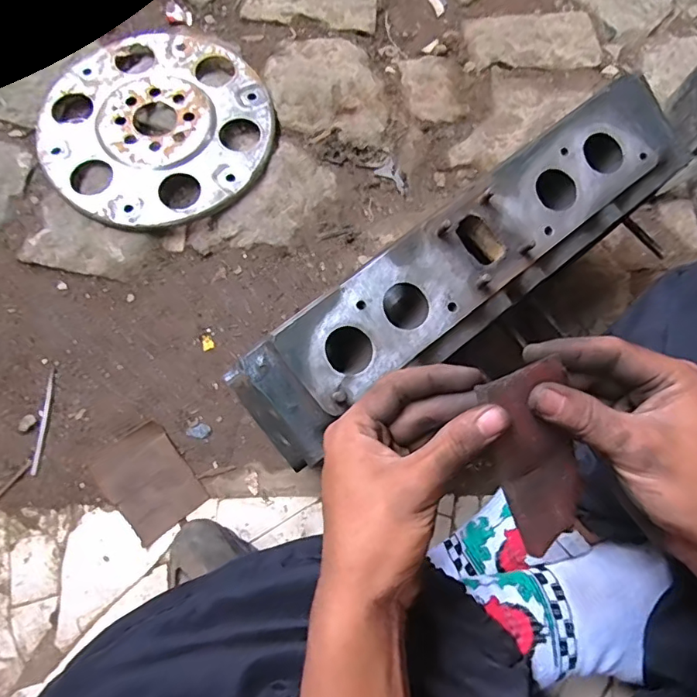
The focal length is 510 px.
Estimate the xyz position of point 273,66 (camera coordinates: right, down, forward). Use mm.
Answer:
(-93, -351, 640)

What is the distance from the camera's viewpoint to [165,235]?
0.57 m

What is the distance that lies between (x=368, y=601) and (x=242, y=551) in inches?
7.65

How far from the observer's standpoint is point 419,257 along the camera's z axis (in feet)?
1.26

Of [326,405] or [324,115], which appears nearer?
[326,405]

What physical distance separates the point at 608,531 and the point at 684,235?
43.1 centimetres

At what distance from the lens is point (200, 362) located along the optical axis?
21.29 inches

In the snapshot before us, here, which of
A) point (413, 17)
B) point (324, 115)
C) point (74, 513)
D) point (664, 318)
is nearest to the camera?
point (664, 318)

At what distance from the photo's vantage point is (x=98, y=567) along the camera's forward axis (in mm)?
478

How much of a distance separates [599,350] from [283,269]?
37.0cm

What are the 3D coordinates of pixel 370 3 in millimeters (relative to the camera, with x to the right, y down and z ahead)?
(30, -467, 695)

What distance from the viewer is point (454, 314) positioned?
38.5 centimetres

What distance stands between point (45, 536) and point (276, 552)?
0.25 m

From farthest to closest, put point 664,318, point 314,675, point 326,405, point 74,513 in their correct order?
point 74,513 → point 664,318 → point 326,405 → point 314,675

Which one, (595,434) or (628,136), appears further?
(628,136)

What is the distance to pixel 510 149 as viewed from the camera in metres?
0.63

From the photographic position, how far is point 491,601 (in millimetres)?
384

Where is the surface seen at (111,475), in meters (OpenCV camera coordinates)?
(-0.231, 0.124, 0.500)

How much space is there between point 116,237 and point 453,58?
1.592ft

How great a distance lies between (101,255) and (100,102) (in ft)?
0.62

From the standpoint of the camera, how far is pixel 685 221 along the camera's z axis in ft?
2.08

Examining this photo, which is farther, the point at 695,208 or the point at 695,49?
the point at 695,49

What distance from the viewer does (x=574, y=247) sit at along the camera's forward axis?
1.357 ft
